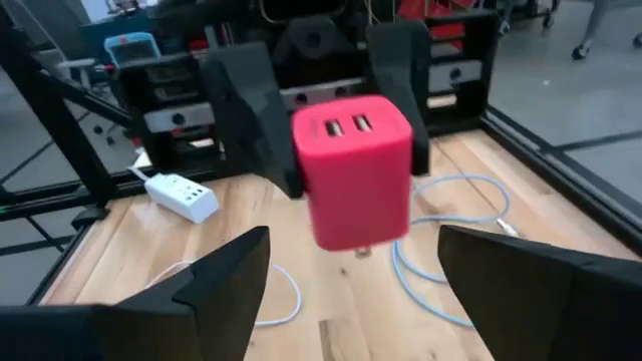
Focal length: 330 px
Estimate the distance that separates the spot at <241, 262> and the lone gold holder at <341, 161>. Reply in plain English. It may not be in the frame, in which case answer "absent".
absent
Guess how far the block at <353, 181> is from the lens. Reply in plain English. It may not be in the frame, in which case answer "absent".
Maybe 8.9 centimetres.
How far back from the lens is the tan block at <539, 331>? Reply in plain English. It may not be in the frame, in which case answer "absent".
absent
Please give distance of the spot at <592, 243> from the spot at <352, 116>. Reply in plain English.
Around 42.9 centimetres, point to point.
More than 10 centimetres between the camera and the spot at <523, 330>?
nope
